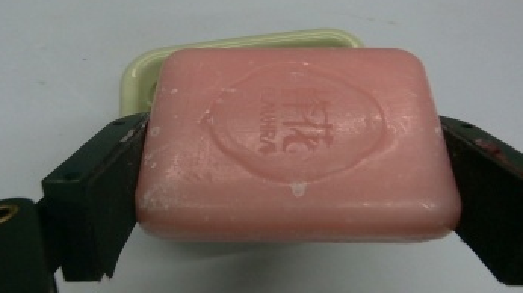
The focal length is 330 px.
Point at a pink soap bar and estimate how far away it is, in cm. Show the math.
Position in the image: (295, 153)
Endpoints: (145, 144), (445, 144)
Apparent size = 445 - 145 = 300 px
Physical size ~ 7.4 cm
Distance from the camera = focal length * physical size / apparent size = 330 * 7.4 / 300 = 8.1 cm
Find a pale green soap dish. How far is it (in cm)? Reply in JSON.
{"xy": [141, 74], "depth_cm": 15.7}
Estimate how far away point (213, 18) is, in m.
0.216
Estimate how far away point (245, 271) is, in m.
0.146
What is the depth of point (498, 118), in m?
0.185
